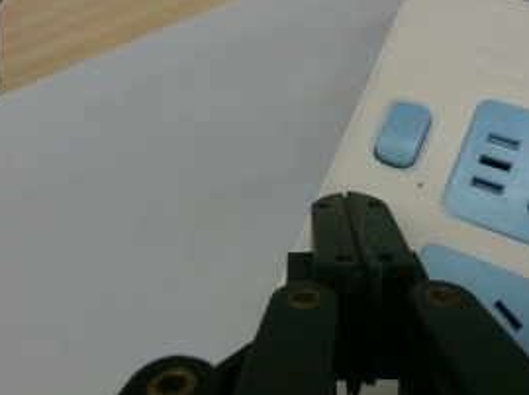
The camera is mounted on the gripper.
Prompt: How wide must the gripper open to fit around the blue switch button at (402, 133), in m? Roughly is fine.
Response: The blue switch button at (402, 133): about 0.01 metres.

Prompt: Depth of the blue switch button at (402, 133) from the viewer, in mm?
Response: Somewhere near 115 millimetres.

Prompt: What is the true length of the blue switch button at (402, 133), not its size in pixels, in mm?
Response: I'd say 19 millimetres.

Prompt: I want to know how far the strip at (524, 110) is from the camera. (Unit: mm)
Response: 110 millimetres or so.

